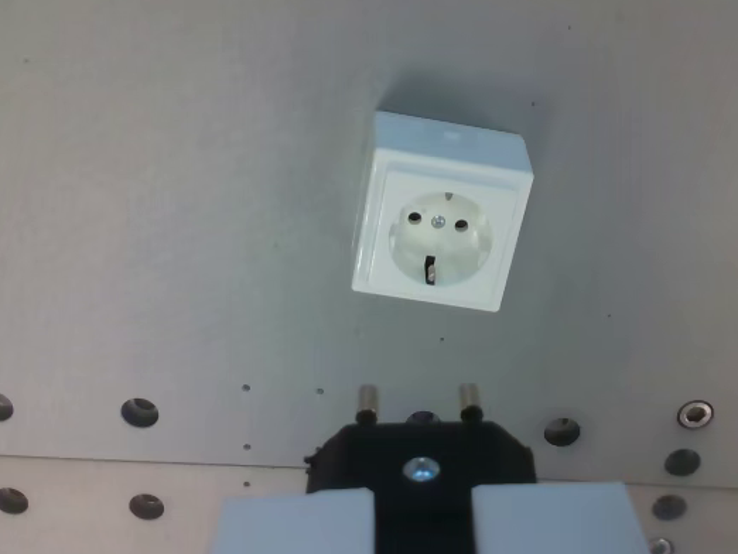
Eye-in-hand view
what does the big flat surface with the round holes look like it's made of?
metal
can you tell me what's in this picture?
a view from above of a white power socket on a grey metal surface with holes in it, with a gripper at the bottom holding a black plug with two pins.
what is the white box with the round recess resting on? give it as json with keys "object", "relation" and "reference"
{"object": "white box with the round recess", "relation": "on", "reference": "grey metal surface"}
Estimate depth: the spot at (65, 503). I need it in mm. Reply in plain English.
The spot at (65, 503) has a depth from the camera of 441 mm.
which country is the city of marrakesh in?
morocco
